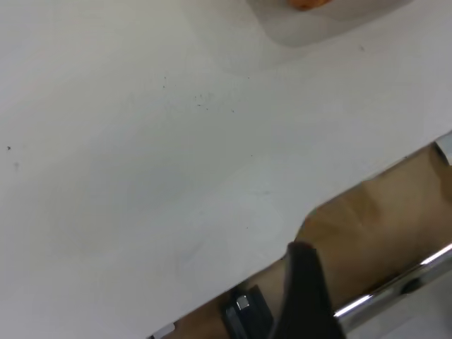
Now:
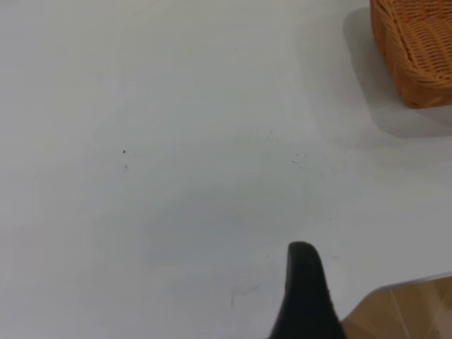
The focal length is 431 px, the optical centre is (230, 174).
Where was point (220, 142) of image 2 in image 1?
[114, 105]
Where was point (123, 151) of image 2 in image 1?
[8, 147]
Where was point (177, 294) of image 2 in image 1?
[120, 281]
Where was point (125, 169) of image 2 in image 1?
[17, 167]
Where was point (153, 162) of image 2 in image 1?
[46, 149]
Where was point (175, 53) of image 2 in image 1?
[27, 13]
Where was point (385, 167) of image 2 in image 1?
[291, 83]
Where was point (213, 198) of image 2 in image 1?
[126, 169]
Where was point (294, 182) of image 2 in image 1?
[206, 127]
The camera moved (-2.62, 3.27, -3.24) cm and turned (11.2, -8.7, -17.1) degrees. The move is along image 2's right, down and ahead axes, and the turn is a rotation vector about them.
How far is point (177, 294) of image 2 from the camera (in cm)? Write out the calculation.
Same point in image 1: (120, 281)
Lens distortion: small
Corrected for the turn = (120, 281) rotated by (-11.2, 8.7, 17.1) degrees = (142, 340)
Parallax in y = 340 - 294 = 46 px
Pixels from centre = 340 - 174 = 166 px
Depth = (focal length × move down - pixels from centre × move ahead) / parallax = (431 × 3.27 - 166 × (-3.24)) / 46 = (1409.37 - (-537.84)) / 46 = 1947.21 / 46 = 42.3 cm
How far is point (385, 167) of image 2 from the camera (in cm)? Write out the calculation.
Same point in image 1: (291, 83)
Lens distortion: small
Corrected for the turn = (291, 83) rotated by (-11.2, 8.7, 17.1) degrees = (370, 198)
Parallax in y = 198 - 167 = 31 px
Pixels from centre = 198 - 174 = 24 px
Depth = (focal length × move down - pixels from centre × move ahead) / parallax = (431 × 3.27 - 24 × (-3.24)) / 31 = (1409.37 - (-77.76)) / 31 = 1487.13 / 31 = 48.0 cm
